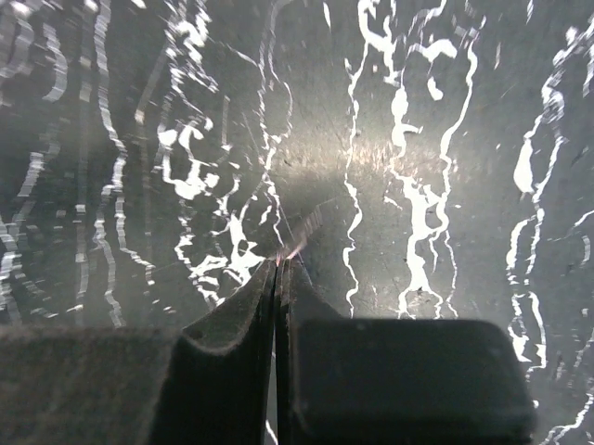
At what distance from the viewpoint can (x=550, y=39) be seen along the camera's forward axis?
18.6cm

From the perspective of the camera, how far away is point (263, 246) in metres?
0.205

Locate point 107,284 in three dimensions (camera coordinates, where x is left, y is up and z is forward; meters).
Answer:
(0.111, -0.034, 0.212)

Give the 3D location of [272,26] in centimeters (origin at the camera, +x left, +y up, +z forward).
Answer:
(1.3, 10.6, 19.3)

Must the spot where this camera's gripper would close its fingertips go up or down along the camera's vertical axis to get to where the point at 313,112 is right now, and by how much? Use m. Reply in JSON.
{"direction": "up", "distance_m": 0.078}

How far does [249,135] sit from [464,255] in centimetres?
13.5

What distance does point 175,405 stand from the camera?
40 millimetres

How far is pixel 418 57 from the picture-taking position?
0.626ft

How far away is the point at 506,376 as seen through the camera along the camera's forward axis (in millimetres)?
31

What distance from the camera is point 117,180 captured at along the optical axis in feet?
0.676

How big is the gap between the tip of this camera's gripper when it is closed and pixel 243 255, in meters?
0.061

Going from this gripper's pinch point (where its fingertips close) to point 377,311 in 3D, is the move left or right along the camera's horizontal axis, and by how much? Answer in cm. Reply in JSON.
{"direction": "right", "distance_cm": 5.3}

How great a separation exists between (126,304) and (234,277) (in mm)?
67

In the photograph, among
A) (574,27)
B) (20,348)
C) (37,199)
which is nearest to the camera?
(20,348)

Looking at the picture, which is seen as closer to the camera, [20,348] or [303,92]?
[20,348]

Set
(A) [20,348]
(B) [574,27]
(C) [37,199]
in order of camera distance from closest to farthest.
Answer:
(A) [20,348], (B) [574,27], (C) [37,199]

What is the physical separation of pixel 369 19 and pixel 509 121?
91mm

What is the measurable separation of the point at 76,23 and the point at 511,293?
0.282 m

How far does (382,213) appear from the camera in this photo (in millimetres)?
200

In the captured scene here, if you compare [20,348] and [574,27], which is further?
[574,27]

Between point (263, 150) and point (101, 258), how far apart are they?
0.113 m

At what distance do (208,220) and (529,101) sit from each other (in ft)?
0.603

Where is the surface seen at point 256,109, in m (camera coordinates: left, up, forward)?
(0.022, 0.063, 0.198)

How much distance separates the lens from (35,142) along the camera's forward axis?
0.677 ft

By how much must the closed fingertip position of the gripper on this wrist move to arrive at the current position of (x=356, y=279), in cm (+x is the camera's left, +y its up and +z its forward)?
(-4.1, -1.3, 5.5)

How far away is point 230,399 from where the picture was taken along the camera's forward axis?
0.058 metres
